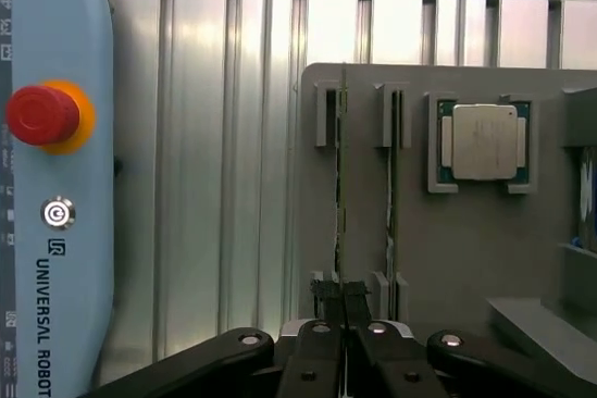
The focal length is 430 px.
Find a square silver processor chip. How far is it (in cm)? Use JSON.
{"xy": [486, 128], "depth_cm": 24.4}
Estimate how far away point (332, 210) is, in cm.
25.5
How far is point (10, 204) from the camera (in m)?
0.223
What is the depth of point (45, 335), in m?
0.224
